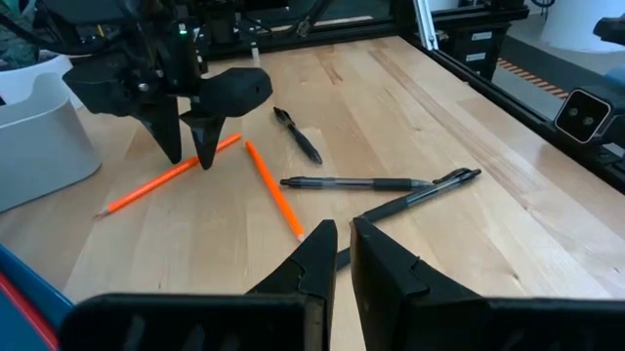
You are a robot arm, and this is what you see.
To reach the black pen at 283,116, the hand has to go left.
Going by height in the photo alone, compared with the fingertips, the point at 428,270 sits lower.
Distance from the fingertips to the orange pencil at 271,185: 204 mm.
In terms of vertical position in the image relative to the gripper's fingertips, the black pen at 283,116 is further up.
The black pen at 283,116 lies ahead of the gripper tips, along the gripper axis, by 309 mm.
